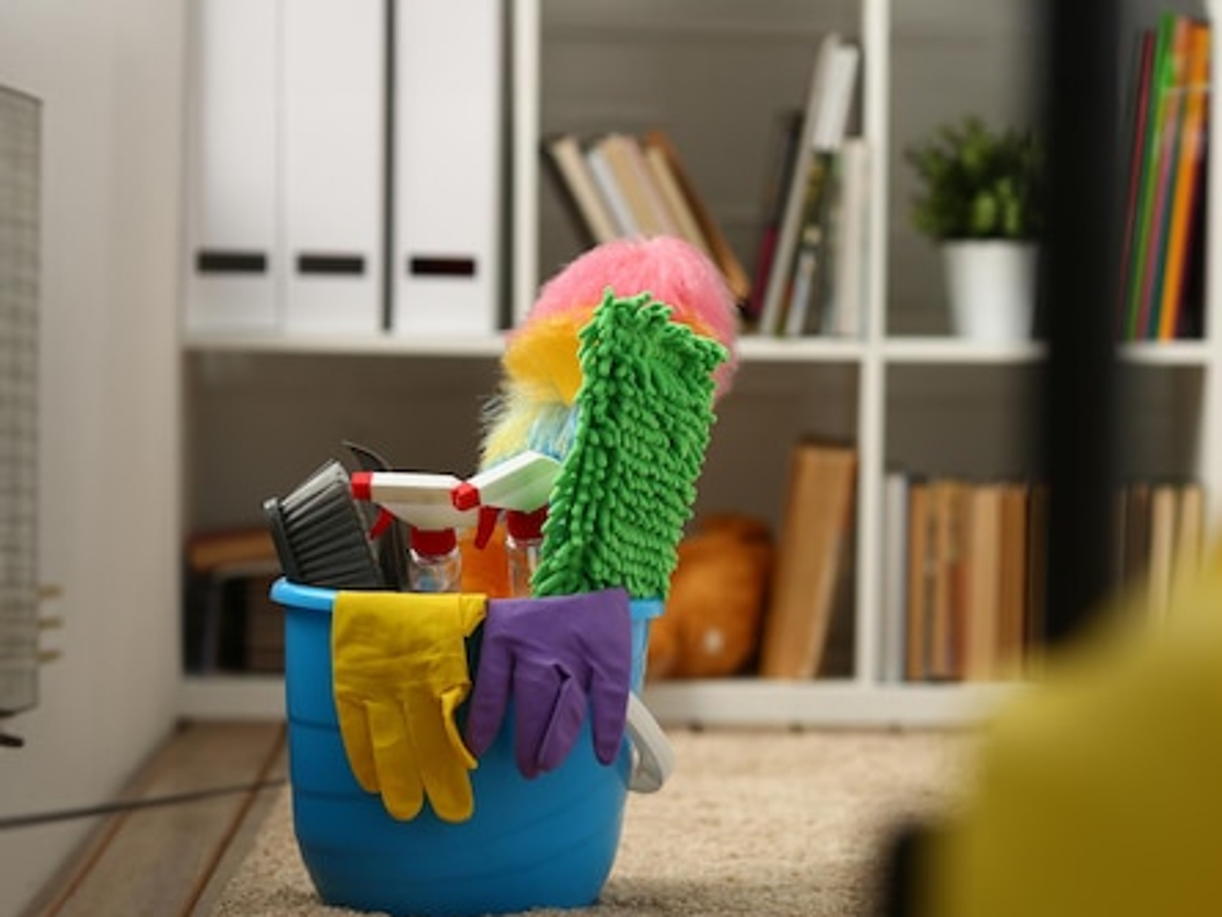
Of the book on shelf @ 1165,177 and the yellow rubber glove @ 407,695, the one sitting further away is the book on shelf.
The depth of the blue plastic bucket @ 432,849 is 2.8m.
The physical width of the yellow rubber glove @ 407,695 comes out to 0.1m.
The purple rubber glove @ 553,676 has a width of 0.1m.
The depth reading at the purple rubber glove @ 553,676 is 2.7m.
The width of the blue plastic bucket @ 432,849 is 0.3m.
